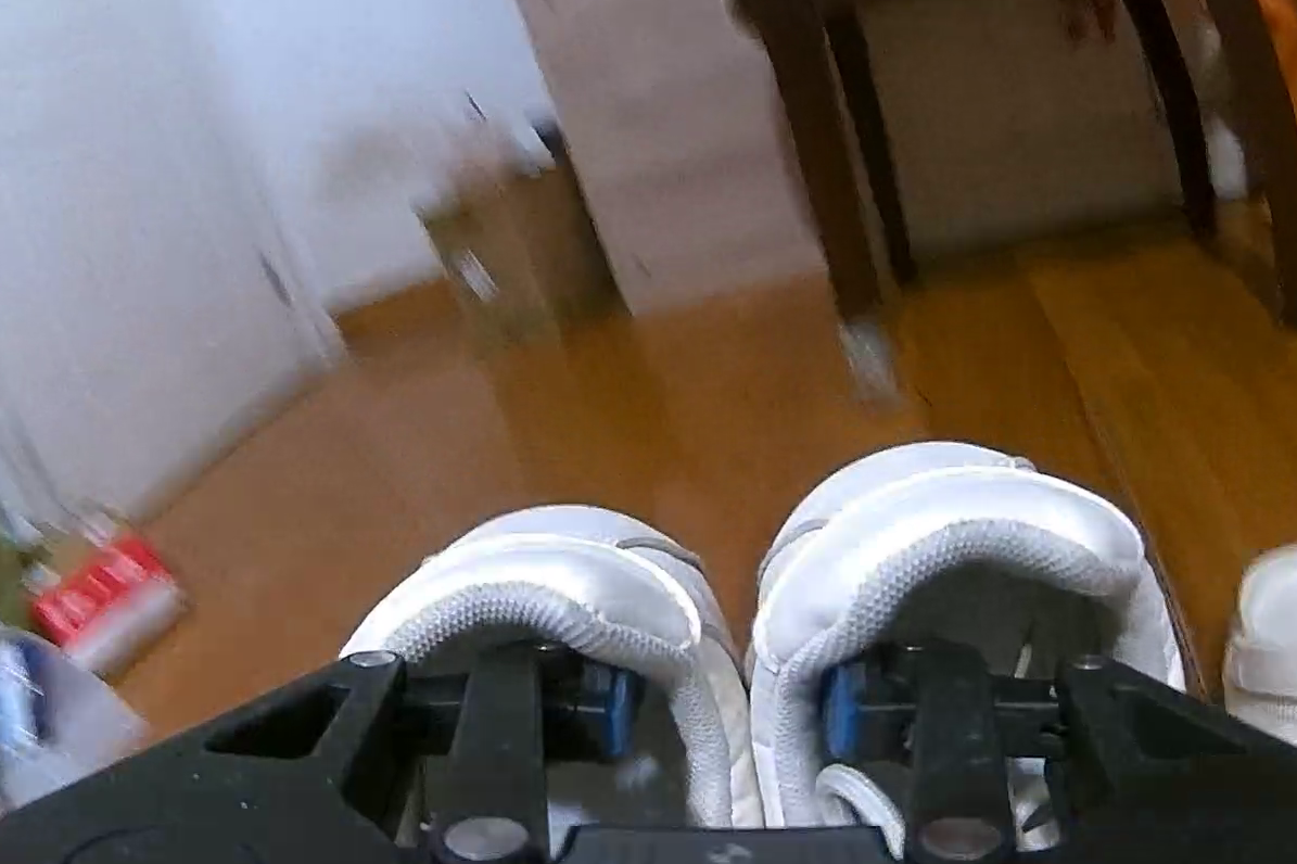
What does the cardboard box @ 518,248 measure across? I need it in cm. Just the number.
24.4
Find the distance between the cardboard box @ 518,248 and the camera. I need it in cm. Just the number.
115.3
